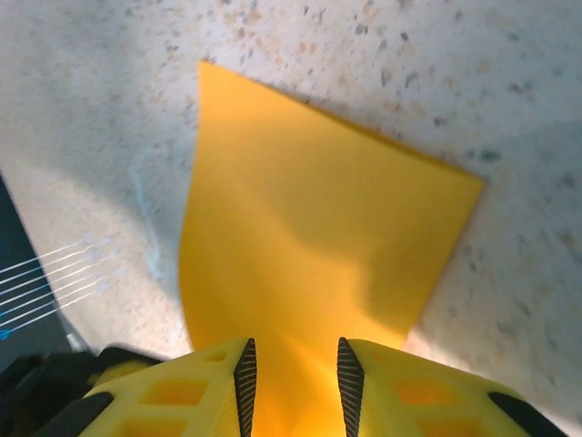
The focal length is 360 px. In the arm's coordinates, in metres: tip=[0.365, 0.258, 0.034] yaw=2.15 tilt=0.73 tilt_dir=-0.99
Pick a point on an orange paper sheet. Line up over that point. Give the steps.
Orange paper sheet: pixel (322, 229)
Going straight down, the gripper lands at: (350, 308)
Gap right in the picture ≈ -0.011 m
Gap up in the picture ≈ 0.024 m
Picture right, in the arm's axes = (cos(yaw), sin(yaw)) = (cos(2.15), sin(2.15)) = (-0.547, 0.837)
Picture up, in the arm's axes = (-sin(yaw), cos(yaw)) = (-0.837, -0.547)
Move = gap right * picture right + gap up * picture up = -0.011 * (-0.547, 0.837) + 0.024 * (-0.837, -0.547) = (-0.014, -0.022) m
Target = tip + move = (0.365, 0.258) + (-0.014, -0.022) = (0.351, 0.236) m
Length of the move = sqrt((-0.014)^2 + (-0.022)^2) = 0.026 m
Already lined up (within 0.02 m)? 0.026 >= 0.02, so no
